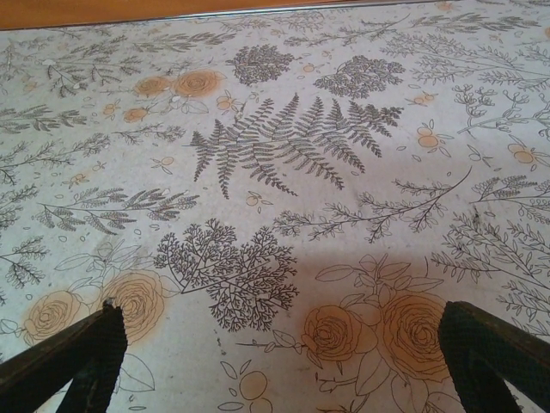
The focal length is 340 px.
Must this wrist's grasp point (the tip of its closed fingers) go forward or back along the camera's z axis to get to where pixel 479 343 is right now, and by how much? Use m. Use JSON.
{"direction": "back", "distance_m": 0.018}

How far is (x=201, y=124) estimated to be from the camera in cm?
25.4

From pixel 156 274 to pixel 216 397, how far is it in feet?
0.236

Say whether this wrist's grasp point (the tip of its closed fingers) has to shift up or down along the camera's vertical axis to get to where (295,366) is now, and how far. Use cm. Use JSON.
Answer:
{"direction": "down", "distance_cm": 3.8}

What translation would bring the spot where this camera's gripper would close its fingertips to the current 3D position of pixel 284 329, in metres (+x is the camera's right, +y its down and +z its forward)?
(0.002, 0.026, 0.065)

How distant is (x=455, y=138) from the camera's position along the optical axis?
22.3 cm

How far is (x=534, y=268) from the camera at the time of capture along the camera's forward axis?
0.167m

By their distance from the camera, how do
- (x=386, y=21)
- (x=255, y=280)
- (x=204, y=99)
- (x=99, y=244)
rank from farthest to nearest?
(x=386, y=21), (x=204, y=99), (x=99, y=244), (x=255, y=280)

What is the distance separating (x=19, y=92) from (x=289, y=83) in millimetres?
247

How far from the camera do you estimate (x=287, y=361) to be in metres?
0.152

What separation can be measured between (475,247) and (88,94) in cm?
31.8

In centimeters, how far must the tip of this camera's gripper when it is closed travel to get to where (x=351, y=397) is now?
7.2

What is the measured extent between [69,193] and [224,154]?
108mm

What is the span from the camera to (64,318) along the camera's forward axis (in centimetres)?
17.3

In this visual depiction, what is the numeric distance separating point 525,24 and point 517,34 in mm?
21

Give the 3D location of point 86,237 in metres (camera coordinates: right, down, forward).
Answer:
(-0.115, 0.017, 0.202)

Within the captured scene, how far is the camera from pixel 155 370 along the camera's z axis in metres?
0.154

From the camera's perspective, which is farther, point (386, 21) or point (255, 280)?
point (386, 21)

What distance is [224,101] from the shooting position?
0.879 feet

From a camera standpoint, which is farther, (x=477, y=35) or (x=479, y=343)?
(x=477, y=35)

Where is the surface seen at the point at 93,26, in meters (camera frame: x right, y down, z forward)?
(-0.203, -0.203, 0.368)

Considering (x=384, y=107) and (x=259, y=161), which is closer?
(x=259, y=161)

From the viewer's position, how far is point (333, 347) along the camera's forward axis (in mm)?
154

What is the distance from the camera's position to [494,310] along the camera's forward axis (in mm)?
157

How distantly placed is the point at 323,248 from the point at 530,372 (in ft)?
0.405

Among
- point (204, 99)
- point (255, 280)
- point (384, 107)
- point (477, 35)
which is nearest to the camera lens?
point (255, 280)

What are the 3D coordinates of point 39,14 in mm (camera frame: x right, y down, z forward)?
(-288, -237, 403)
